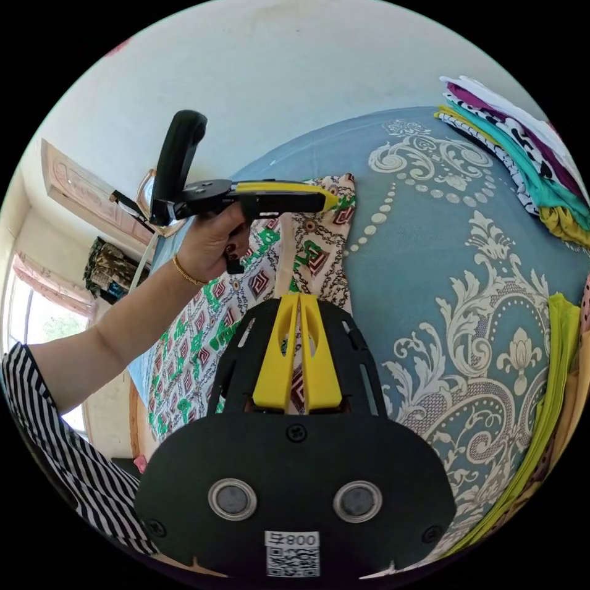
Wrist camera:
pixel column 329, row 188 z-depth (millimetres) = 310
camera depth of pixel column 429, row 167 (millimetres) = 213
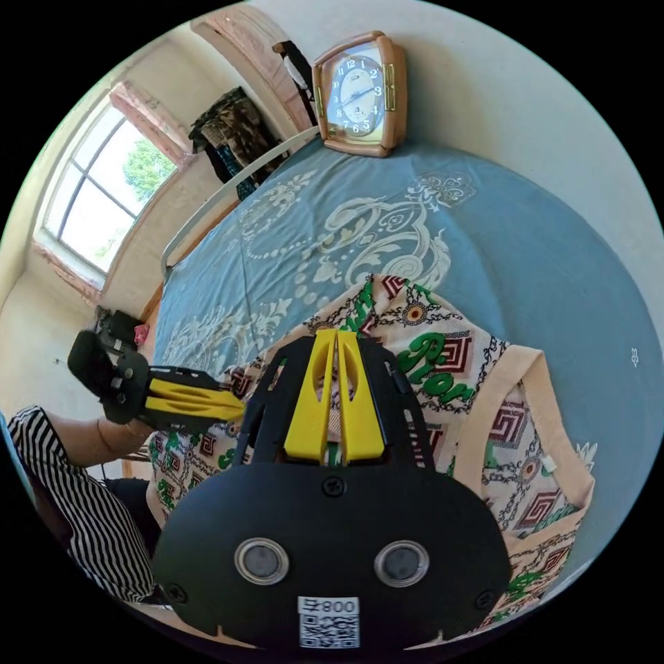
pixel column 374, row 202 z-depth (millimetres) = 311
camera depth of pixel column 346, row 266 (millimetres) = 277
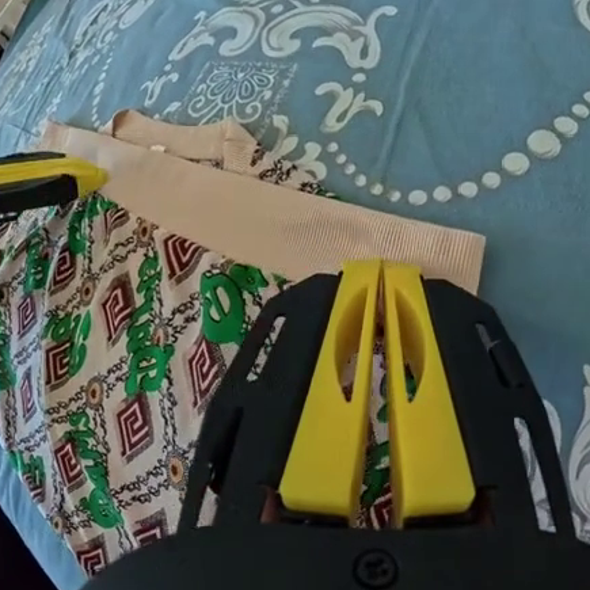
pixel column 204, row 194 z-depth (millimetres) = 316
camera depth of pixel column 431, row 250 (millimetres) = 212
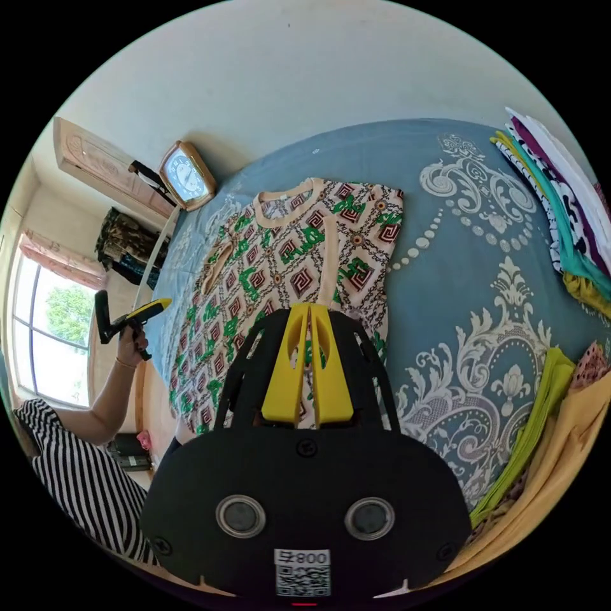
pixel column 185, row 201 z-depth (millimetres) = 960
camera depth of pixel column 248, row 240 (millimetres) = 502
